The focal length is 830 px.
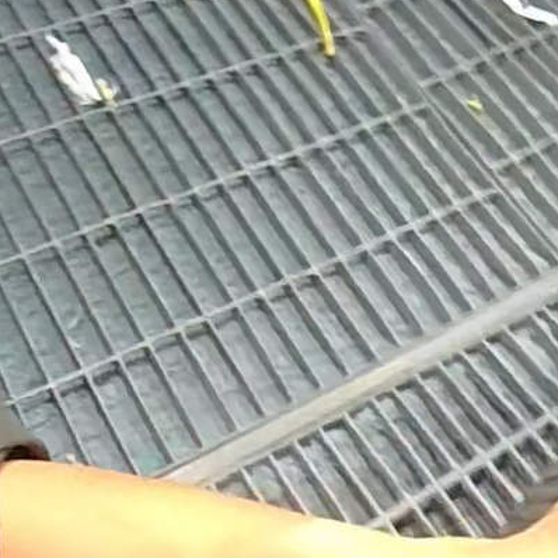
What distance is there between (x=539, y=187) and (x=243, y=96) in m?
0.487

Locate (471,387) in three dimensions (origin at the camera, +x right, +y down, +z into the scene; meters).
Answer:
(0.260, 0.147, 1.147)

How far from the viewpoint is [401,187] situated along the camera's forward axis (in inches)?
51.19

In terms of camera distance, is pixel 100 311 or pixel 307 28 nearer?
pixel 100 311

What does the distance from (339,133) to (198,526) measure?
106.0 cm

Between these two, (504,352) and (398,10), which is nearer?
(504,352)

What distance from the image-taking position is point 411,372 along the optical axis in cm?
109.0

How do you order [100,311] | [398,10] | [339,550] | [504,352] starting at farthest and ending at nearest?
[398,10], [504,352], [100,311], [339,550]

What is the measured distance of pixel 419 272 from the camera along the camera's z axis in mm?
1192

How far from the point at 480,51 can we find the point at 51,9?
0.727m

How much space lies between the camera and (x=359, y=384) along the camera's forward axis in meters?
1.068

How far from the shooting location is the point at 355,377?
1067 millimetres

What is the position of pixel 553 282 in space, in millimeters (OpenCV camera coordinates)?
(398, 5, 1238)

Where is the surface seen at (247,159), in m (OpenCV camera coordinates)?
(-0.049, -0.184, 1.270)

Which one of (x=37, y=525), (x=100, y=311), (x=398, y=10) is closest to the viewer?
(x=37, y=525)

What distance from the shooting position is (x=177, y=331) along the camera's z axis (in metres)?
1.065

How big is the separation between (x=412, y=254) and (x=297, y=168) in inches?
8.53

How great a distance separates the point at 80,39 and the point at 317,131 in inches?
16.11

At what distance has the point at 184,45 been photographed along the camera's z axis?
137.5cm

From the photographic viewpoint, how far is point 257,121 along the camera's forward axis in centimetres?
129.5

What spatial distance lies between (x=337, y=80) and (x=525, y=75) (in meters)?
0.338

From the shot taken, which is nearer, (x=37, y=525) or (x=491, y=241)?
(x=37, y=525)

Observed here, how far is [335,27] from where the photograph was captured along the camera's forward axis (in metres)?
1.430
